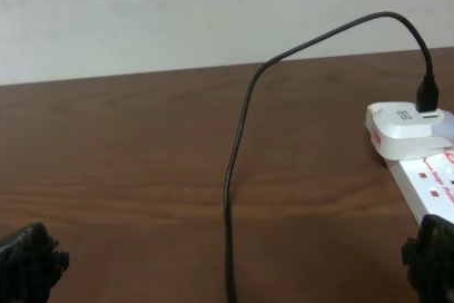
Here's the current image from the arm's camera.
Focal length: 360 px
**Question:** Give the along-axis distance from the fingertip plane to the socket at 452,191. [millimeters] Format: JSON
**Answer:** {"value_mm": 168}

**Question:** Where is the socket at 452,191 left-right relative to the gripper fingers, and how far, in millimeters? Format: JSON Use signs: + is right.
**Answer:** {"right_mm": 180}

